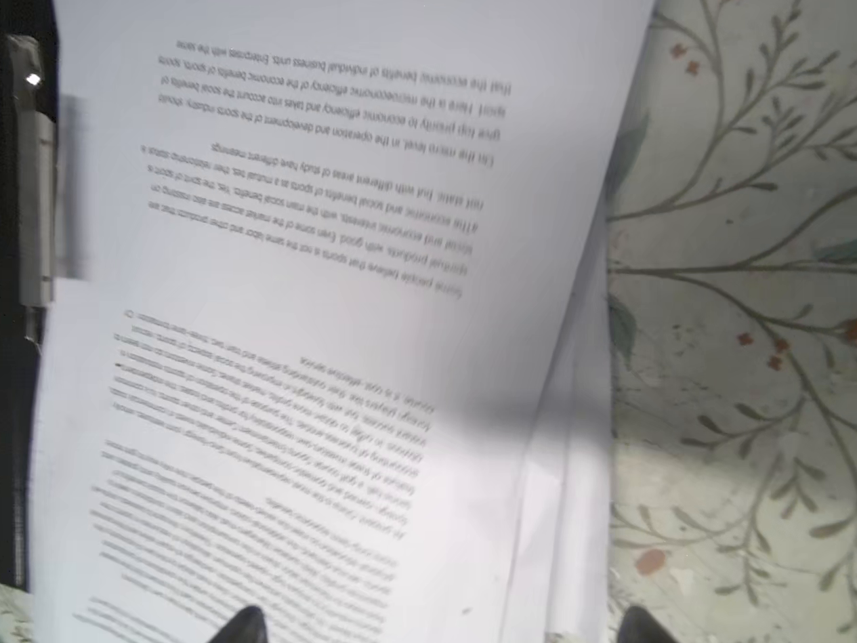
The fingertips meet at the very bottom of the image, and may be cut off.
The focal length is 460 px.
The TCP must translate sideways to align with the paper at pixel (293, 381), by 6 cm to the left.
The paper at pixel (293, 381) lies ahead of the gripper tips, along the gripper axis, by 10 cm.
